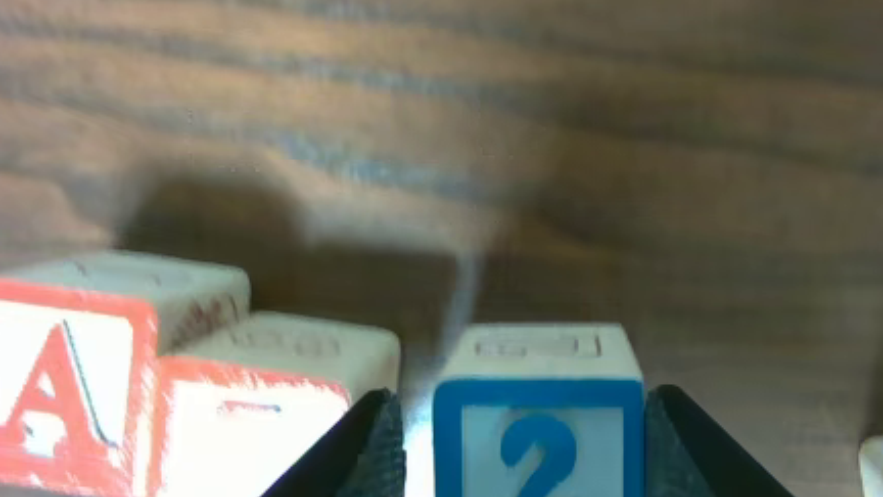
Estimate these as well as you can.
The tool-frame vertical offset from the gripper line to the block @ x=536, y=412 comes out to 1.2 centimetres up.
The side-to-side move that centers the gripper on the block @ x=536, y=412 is 0.3 centimetres to the right.
